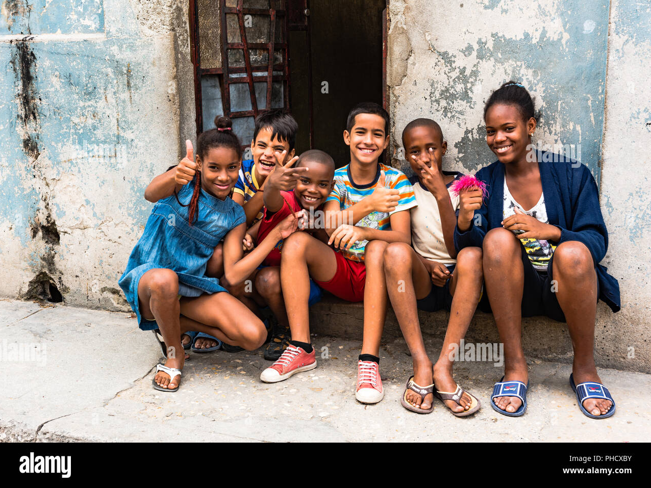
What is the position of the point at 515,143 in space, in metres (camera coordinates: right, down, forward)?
(0.83, -0.44, 2.52)

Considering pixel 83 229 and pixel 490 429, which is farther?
pixel 83 229

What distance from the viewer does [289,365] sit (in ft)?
8.67

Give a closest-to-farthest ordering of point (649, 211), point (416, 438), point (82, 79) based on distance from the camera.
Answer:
point (416, 438)
point (649, 211)
point (82, 79)

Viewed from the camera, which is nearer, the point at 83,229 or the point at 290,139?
the point at 290,139

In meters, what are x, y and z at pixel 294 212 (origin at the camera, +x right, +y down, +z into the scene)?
(-0.15, -0.15, 2.77)

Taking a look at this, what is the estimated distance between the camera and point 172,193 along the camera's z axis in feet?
8.74

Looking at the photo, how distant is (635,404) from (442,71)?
5.82 feet

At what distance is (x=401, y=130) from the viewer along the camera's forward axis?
9.97ft

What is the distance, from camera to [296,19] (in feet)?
15.8

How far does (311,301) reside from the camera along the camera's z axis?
289 centimetres

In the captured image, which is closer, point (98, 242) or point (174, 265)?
point (174, 265)

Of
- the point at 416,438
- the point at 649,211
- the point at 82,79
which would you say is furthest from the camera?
the point at 82,79

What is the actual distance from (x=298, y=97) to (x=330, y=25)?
3.99 feet

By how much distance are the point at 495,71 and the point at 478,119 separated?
0.79 feet

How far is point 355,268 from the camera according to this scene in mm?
2812

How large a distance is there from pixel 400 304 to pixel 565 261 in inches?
26.8

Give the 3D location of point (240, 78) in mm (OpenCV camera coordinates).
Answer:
(-513, -995, 3436)

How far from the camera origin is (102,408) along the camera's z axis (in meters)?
2.42

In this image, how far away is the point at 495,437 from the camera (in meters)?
2.13

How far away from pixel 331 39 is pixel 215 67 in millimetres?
4086

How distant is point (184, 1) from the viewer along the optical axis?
3293mm
